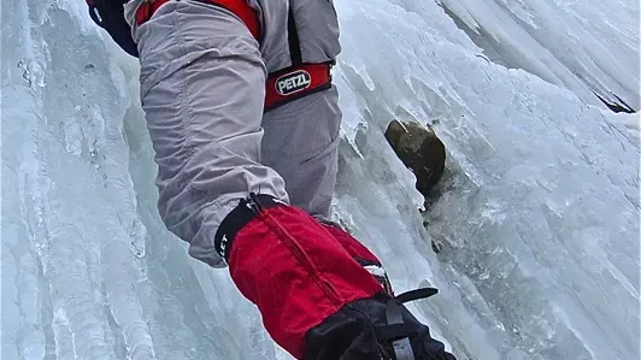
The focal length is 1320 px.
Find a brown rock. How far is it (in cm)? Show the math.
Position in the image: (418, 152)
Edges: (398, 121), (436, 182)
Size in pixels = √((436 - 398)² + (182 - 121)²) = 72 px
True size ≈ 19.8 cm
Distance = focal length × true size / size in pixels = 1320 × 19.8 / 72 = 363.0 cm
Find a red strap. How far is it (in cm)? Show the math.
Position in the image: (297, 83)
Edges: (265, 95), (330, 69)
Size in pixels = √((330 - 265)² + (95 - 69)²) = 70 px
True size ≈ 13.9 cm
Distance = focal length × true size / size in pixels = 1320 × 13.9 / 70 = 262.1 cm
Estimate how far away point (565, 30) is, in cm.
478.2
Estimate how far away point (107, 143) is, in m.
2.82
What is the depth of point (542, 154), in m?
3.58
